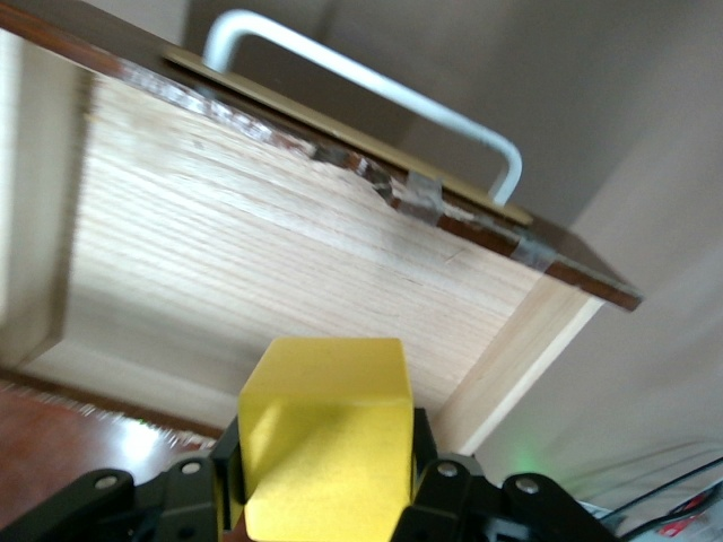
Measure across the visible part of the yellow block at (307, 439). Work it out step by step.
Actual size ≈ 4.9 cm
Edge pixels: (241, 439), (411, 439)
Size in the image = 411 − 241 = 170 px
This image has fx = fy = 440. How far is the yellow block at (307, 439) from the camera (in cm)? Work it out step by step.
Distance from the camera = focal length × actual size ÷ size in the image = 440 × 4.9 ÷ 170 = 12.7 cm
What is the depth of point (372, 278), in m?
0.313
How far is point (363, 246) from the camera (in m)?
0.299
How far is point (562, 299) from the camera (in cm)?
26.5
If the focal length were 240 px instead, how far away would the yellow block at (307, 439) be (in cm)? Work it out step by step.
Distance from the camera = focal length × actual size ÷ size in the image = 240 × 4.9 ÷ 170 = 6.9 cm
